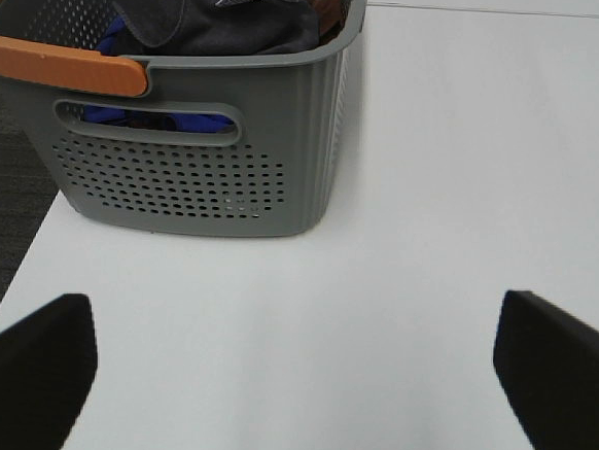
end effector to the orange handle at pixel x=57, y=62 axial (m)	0.199
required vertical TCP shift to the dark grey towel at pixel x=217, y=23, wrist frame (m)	up 0.055
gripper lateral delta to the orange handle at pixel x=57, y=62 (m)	left 0.133
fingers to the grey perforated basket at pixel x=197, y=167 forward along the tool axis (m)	0.246
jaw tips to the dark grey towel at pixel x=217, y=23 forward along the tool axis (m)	0.365
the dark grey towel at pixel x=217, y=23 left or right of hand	left
